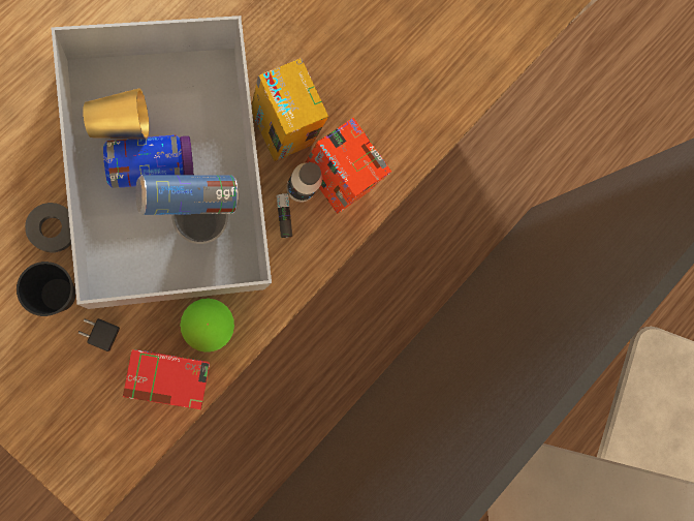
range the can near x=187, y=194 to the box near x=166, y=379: 25cm
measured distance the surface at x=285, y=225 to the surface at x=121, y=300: 28cm
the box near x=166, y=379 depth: 105cm
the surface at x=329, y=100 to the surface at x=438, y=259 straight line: 105cm
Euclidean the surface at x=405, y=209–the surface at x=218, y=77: 108cm
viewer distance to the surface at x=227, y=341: 120cm
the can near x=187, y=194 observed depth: 111cm
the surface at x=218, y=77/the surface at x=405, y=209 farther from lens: The surface at x=405, y=209
